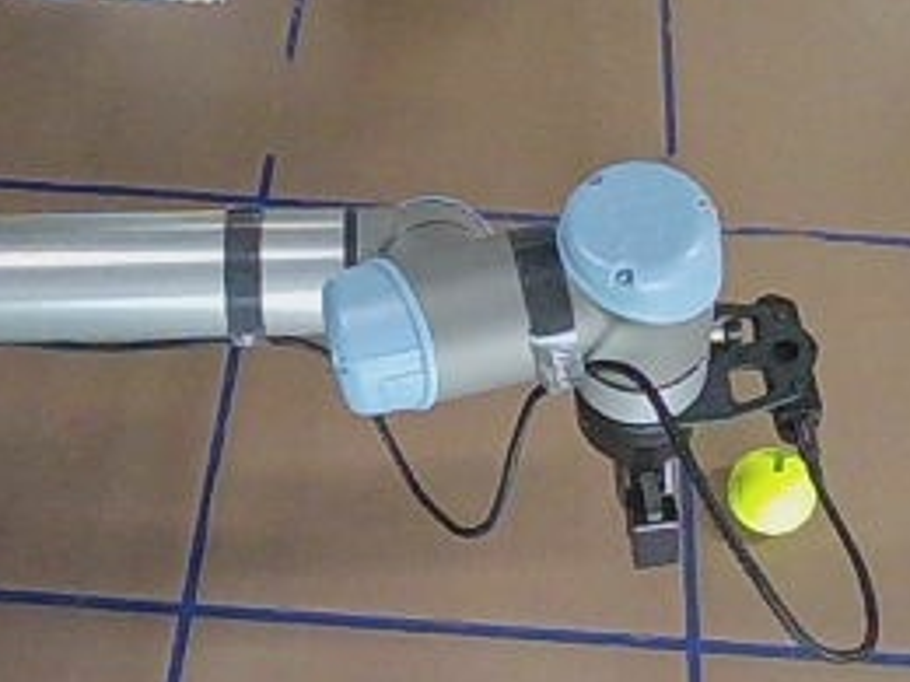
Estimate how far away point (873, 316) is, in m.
1.177
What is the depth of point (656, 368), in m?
0.650
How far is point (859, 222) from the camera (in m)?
1.238
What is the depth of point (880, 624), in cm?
102.1
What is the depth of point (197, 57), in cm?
135.9
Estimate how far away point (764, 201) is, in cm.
125.5
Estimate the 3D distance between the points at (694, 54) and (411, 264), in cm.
82.2
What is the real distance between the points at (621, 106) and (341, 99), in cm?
28.7
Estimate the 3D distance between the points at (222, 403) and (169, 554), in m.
0.140
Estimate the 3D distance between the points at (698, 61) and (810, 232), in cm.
23.6
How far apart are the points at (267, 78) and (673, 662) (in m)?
0.704
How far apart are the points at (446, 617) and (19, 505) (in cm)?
36.5
